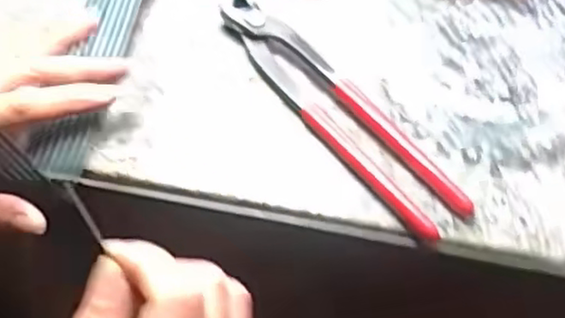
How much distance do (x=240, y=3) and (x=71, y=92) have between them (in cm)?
14.5

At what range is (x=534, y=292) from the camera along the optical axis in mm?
912

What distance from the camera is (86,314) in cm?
24.8

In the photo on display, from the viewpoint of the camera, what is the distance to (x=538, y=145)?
383 mm

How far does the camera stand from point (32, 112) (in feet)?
1.067

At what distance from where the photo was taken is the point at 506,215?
36.7cm

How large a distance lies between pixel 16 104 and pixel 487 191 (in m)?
0.249

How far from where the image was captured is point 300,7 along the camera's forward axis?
452 millimetres

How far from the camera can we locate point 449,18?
428 millimetres

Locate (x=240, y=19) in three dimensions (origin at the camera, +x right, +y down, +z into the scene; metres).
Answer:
(-0.026, -0.087, 0.423)

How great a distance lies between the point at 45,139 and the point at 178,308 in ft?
0.663

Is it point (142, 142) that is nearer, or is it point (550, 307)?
point (142, 142)

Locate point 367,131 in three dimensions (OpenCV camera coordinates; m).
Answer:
(0.049, -0.016, 0.390)

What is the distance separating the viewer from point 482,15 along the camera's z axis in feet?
1.394

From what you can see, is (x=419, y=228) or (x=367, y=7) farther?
(x=367, y=7)

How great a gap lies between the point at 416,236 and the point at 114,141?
0.179 metres

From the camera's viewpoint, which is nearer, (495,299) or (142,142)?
(142,142)

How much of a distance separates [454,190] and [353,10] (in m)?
0.150

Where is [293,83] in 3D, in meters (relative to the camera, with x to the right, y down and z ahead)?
(0.007, -0.045, 0.407)

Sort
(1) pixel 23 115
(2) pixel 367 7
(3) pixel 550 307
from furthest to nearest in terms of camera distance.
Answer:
(3) pixel 550 307
(2) pixel 367 7
(1) pixel 23 115

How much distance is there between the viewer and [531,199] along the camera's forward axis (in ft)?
1.227

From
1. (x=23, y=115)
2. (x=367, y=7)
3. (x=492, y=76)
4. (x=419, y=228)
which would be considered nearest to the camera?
(x=23, y=115)

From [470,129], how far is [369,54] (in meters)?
0.082
